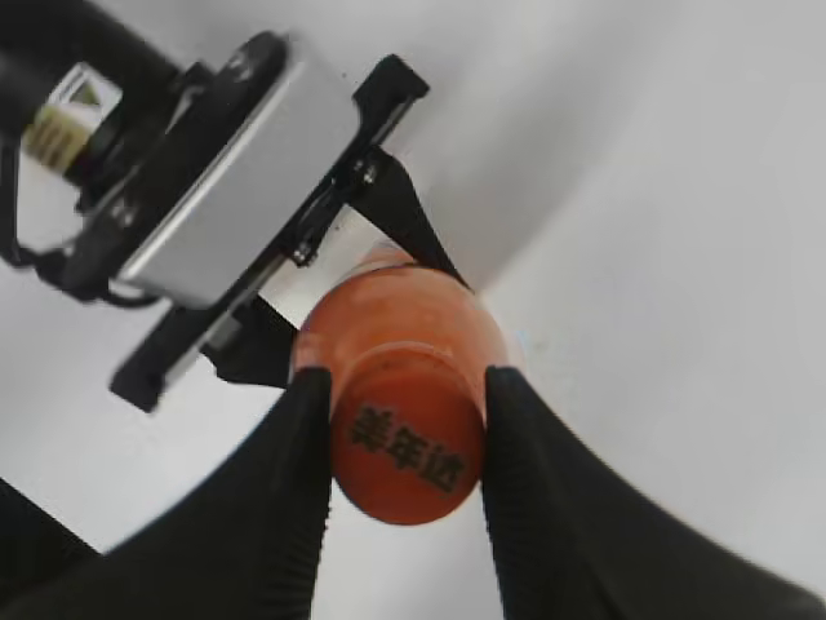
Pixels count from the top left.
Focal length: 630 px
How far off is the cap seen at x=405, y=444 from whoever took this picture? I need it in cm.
~11.2 cm

